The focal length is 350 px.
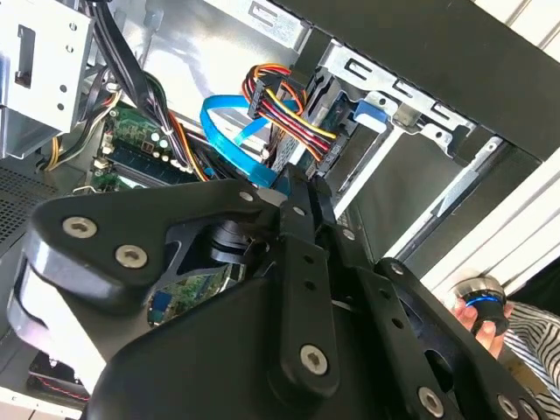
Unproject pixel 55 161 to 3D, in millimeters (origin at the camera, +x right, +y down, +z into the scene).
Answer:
(-216, -44, 333)

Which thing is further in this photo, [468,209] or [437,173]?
[437,173]

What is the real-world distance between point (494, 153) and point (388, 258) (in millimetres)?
94

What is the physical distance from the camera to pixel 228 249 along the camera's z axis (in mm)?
110

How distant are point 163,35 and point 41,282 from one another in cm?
29.0

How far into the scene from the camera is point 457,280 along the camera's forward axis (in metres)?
0.453

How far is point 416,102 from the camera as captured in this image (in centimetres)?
16.0

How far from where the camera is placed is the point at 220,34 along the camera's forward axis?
0.299m

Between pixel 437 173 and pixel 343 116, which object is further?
pixel 437 173

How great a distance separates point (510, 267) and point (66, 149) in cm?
53.4

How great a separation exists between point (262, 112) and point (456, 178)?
0.109 metres

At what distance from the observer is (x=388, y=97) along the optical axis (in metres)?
0.169

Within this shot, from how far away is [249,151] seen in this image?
0.349 meters

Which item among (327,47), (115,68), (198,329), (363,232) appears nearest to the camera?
(198,329)

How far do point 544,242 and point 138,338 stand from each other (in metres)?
0.491

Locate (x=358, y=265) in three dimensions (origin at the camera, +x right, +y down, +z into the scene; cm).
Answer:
(2.6, 1.9, 11.4)

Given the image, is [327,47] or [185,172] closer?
[327,47]

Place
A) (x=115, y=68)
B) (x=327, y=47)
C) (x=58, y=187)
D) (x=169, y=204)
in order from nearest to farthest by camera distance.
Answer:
1. (x=169, y=204)
2. (x=327, y=47)
3. (x=115, y=68)
4. (x=58, y=187)

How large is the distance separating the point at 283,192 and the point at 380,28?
0.077 meters

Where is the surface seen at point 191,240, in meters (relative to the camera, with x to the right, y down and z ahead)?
(-0.025, 0.009, 0.099)

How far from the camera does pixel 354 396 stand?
2.77 inches

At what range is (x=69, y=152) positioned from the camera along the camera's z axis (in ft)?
1.107

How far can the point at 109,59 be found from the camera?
201 millimetres
